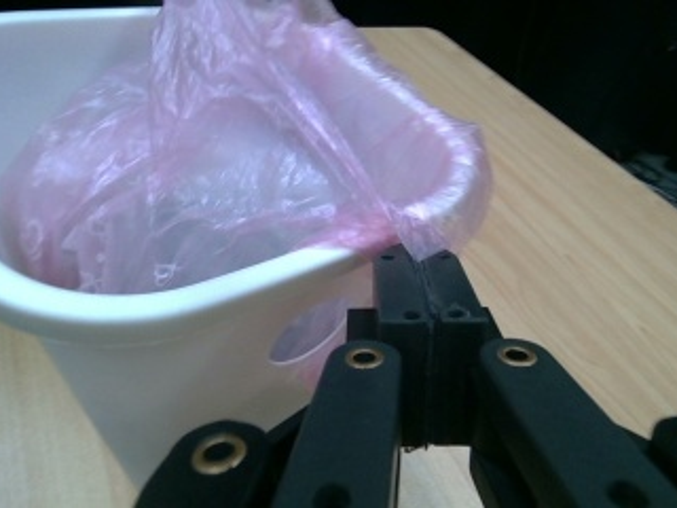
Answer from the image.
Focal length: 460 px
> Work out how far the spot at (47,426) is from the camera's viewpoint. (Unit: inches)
8.5 in
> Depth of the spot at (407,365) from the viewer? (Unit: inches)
3.1 in
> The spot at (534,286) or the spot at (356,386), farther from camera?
the spot at (534,286)
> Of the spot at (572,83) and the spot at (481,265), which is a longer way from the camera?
the spot at (572,83)
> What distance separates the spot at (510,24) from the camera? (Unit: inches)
56.1 in
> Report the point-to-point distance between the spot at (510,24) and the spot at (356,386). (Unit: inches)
64.9 in
